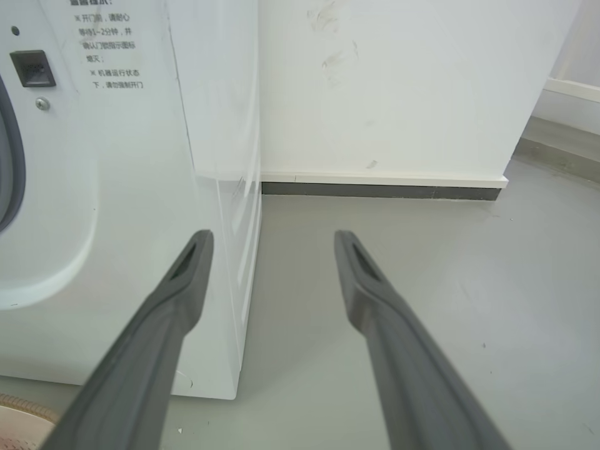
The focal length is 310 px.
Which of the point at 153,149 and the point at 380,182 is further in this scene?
the point at 380,182

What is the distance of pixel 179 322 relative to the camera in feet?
0.26

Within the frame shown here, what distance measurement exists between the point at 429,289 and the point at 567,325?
0.845 ft

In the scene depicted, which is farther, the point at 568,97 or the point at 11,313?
the point at 568,97

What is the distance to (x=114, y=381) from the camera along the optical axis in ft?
0.19

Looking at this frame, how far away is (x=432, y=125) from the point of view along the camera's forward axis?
79.6 centimetres

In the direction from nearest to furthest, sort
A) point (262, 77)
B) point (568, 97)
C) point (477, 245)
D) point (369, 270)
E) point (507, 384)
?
point (369, 270) < point (507, 384) < point (262, 77) < point (477, 245) < point (568, 97)

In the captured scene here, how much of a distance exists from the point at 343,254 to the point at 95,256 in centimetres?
24.3

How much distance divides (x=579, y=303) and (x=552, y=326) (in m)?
0.11

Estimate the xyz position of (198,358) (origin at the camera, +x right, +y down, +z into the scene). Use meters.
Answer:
(-0.125, 0.165, 0.369)

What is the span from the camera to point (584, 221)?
897 mm

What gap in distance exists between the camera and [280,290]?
25.59 inches

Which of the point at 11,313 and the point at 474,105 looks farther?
the point at 474,105

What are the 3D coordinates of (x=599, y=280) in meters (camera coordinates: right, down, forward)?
(0.673, 0.125, 0.730)

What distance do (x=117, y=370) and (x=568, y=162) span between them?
4.795 feet

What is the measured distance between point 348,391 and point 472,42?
2.448ft

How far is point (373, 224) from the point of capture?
2.742 ft

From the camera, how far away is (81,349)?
1.181ft

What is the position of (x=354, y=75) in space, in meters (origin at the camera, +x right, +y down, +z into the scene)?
(0.124, -0.344, 0.718)

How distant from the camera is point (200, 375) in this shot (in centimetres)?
40.0

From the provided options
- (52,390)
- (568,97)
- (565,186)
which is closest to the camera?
(52,390)

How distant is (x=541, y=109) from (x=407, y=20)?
0.96m

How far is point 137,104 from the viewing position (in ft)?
0.56
